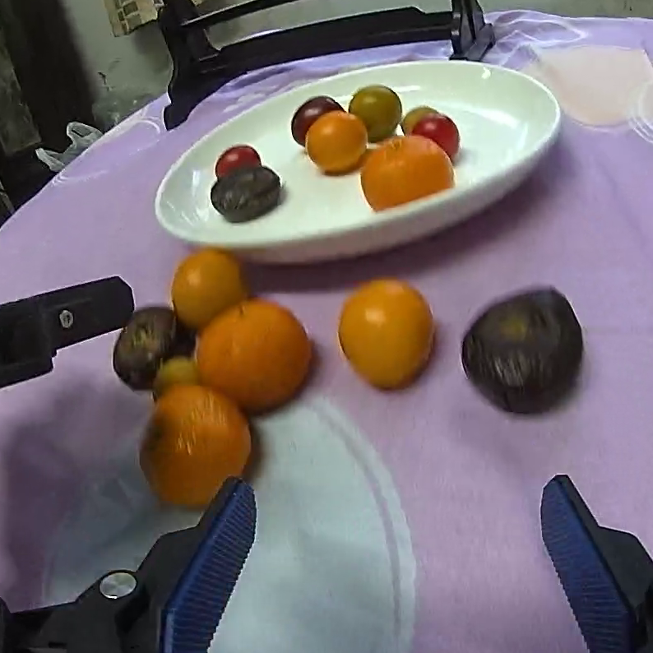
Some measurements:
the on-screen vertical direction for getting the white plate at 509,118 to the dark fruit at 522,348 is down
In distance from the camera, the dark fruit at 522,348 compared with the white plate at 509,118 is closer.
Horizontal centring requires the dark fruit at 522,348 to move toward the left.
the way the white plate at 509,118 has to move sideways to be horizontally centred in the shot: left.
